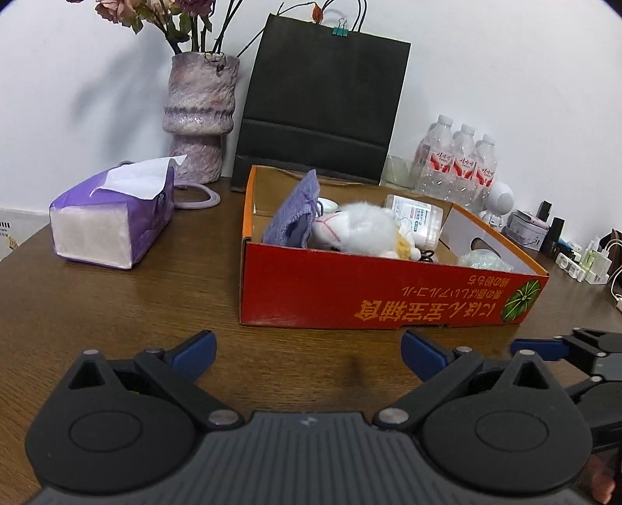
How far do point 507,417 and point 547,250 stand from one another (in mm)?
817

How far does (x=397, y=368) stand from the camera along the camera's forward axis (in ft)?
0.651

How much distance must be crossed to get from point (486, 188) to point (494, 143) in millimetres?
111

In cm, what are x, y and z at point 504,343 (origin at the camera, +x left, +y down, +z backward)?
(-20.3, 8.5, -24.3)

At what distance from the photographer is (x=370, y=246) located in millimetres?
194

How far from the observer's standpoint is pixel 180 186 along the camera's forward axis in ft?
1.472

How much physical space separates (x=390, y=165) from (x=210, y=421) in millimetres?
592

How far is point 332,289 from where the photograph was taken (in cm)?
19.9

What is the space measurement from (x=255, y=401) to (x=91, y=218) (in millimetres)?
205

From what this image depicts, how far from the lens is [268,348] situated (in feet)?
0.643

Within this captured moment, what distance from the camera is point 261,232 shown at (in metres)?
0.354

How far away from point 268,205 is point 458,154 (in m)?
0.426

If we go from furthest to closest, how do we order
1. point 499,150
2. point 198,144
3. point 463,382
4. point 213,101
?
point 499,150 → point 198,144 → point 213,101 → point 463,382

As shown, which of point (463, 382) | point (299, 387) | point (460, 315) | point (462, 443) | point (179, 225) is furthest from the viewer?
point (179, 225)

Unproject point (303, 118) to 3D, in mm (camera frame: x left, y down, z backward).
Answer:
(10, -236, -439)

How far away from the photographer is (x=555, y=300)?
0.365 meters

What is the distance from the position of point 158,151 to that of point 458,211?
23.79 inches

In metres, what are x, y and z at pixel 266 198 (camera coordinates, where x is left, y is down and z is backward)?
(0.058, -0.086, -0.387)

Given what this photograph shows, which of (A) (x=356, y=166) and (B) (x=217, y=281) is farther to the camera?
(A) (x=356, y=166)

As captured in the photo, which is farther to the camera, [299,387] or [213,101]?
[213,101]

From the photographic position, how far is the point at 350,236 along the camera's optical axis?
0.192m

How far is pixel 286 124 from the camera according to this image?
44.3cm

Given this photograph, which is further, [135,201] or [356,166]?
[356,166]
